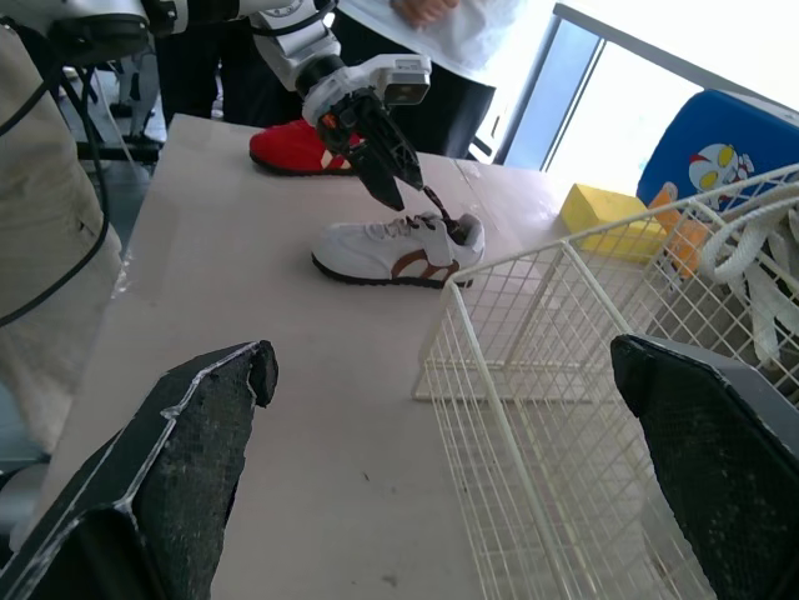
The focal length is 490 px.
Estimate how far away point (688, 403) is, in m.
0.078
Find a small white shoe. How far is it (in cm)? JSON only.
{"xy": [403, 250], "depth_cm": 42.9}
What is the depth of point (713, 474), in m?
0.072
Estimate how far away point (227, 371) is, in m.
0.085
